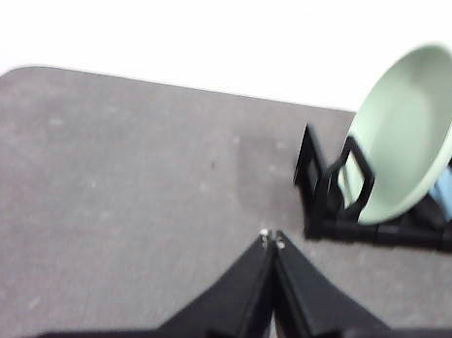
What's the left-right separation from the fingertips to the green plate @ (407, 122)?
My estimate is 0.151 m right.
How far should the end effector advance along its axis to be level with the green plate?
0.359 m.
How long is a straight line from the fingertips to the rack @ (423, 228)?
Roughly 0.391 m.
